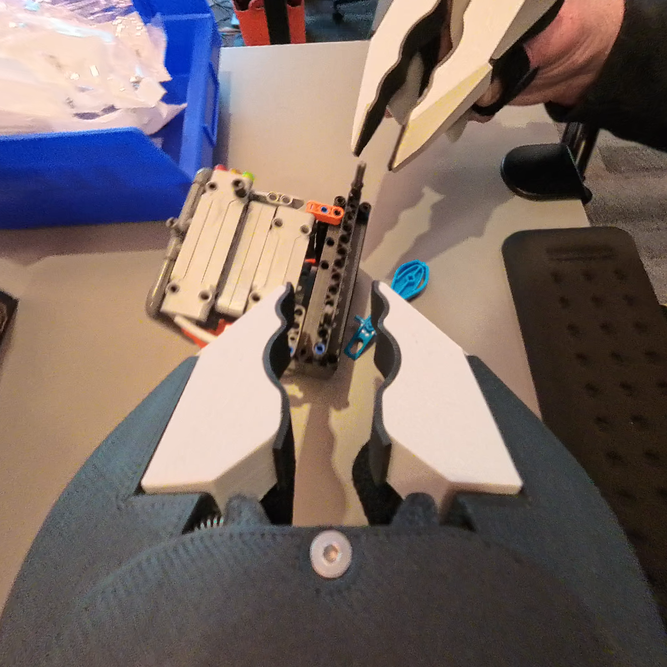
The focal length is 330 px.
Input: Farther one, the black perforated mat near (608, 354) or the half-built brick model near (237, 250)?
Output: The black perforated mat.
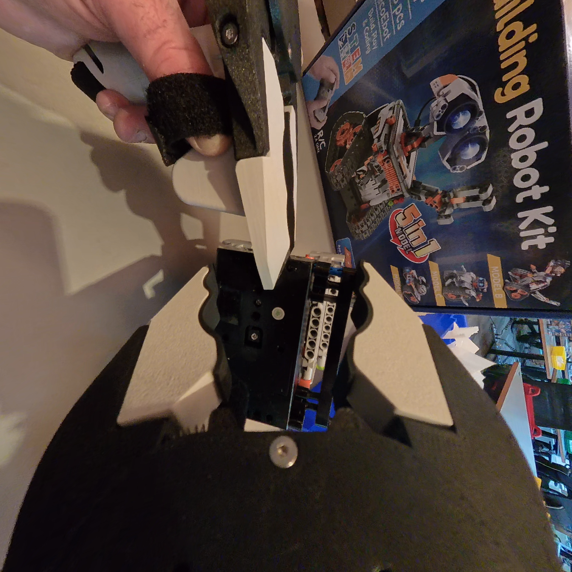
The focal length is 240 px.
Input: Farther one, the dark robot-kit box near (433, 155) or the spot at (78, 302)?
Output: The dark robot-kit box near (433, 155).
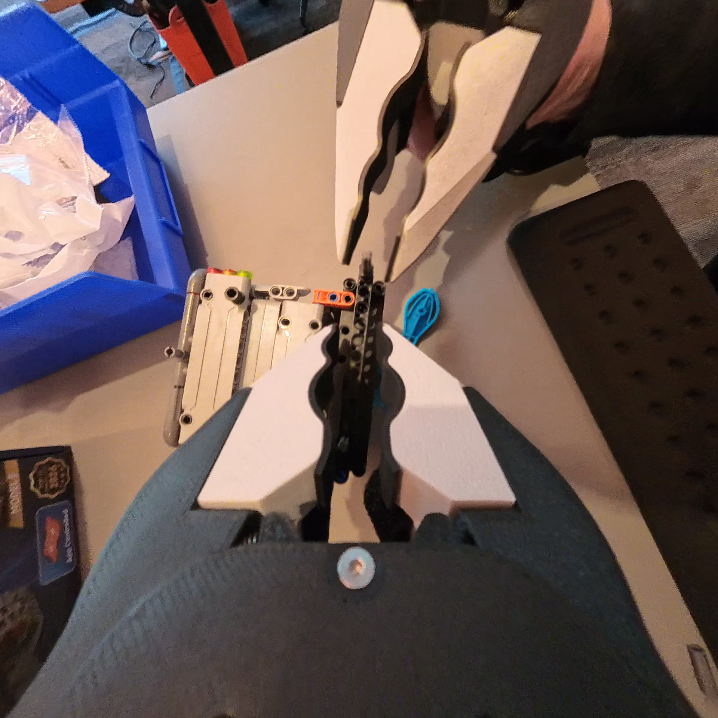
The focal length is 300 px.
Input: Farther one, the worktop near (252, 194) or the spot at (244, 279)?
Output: The worktop near (252, 194).
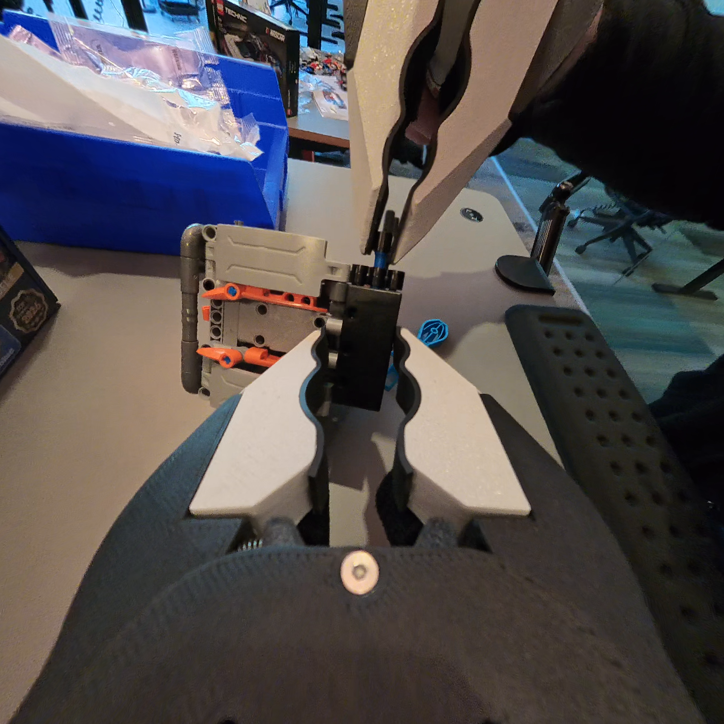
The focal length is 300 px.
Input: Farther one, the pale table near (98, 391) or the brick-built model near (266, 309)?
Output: The pale table.
